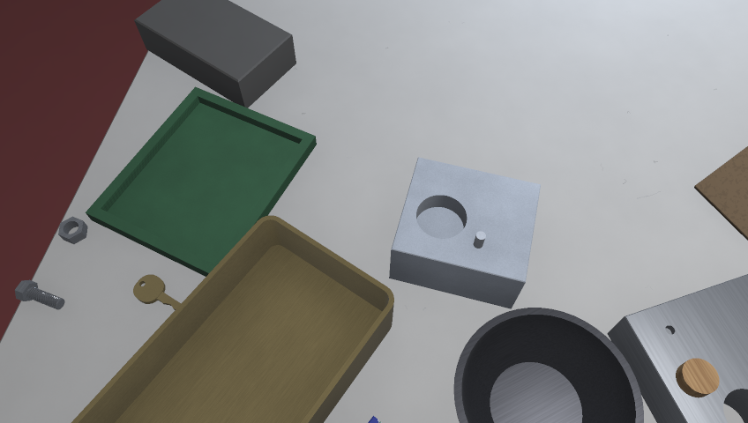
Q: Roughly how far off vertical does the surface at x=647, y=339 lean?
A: Roughly 90°
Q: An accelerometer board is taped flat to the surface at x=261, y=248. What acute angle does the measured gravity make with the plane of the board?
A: Roughly 0°
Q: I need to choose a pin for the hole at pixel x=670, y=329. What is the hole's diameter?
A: Roughly 0.6 cm
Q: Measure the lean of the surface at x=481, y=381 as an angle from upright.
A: Roughly 47°
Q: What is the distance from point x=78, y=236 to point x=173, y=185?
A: Roughly 7.4 cm
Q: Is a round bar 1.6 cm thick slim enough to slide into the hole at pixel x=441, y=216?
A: Yes
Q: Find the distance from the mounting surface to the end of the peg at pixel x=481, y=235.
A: Roughly 1.2 cm
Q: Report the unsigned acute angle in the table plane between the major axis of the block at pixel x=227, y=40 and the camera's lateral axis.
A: Roughly 36°
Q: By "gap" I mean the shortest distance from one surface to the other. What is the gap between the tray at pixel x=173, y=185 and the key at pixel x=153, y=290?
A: Roughly 1.6 cm
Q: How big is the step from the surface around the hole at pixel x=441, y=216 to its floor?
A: Roughly 1.5 cm
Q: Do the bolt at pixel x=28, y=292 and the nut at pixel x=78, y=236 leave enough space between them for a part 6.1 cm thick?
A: No
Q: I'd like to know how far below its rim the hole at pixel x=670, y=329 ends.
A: Roughly 0.5 cm
